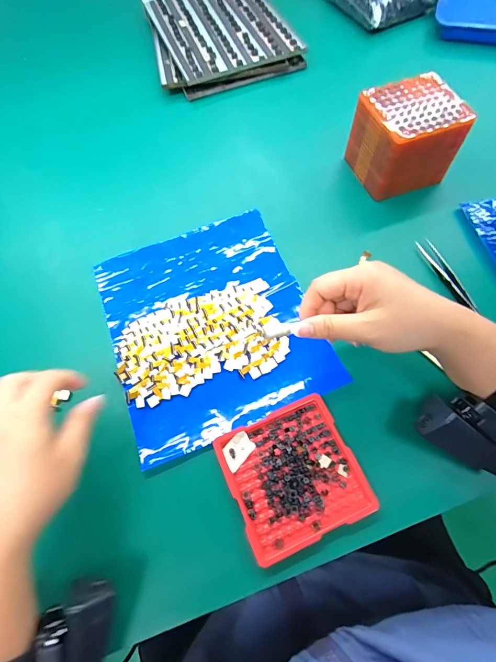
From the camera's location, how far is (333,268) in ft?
1.27

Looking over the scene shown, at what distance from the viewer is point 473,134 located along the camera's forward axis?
0.61m

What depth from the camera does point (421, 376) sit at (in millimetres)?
326

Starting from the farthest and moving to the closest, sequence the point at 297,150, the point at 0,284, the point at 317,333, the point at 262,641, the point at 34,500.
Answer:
the point at 297,150 > the point at 0,284 > the point at 262,641 > the point at 317,333 > the point at 34,500

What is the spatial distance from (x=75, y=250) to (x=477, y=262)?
1.440ft

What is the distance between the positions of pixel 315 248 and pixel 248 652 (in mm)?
380

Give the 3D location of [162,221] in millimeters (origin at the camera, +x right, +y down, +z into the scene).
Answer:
(-98, -126, 424)

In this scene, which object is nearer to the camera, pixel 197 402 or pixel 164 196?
pixel 197 402

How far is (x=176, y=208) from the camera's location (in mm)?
431

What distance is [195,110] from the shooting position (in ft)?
1.66

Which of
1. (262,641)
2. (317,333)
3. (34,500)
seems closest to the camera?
(34,500)

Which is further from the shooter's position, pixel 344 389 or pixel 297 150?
pixel 297 150

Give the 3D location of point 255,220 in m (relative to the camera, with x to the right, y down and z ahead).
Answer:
(0.009, -0.125, 0.418)

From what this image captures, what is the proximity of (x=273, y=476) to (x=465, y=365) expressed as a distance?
0.17 metres

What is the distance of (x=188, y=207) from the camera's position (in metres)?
0.43

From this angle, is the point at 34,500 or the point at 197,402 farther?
the point at 197,402

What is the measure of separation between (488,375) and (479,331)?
33 millimetres

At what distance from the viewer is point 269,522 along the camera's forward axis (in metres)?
0.28

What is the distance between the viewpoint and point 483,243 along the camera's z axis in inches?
15.22

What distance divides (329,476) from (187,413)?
0.428 ft

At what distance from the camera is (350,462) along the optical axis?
0.977 ft

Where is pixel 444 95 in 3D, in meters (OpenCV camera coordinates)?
(0.200, -0.240, 0.377)

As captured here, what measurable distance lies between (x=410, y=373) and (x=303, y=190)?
0.24m
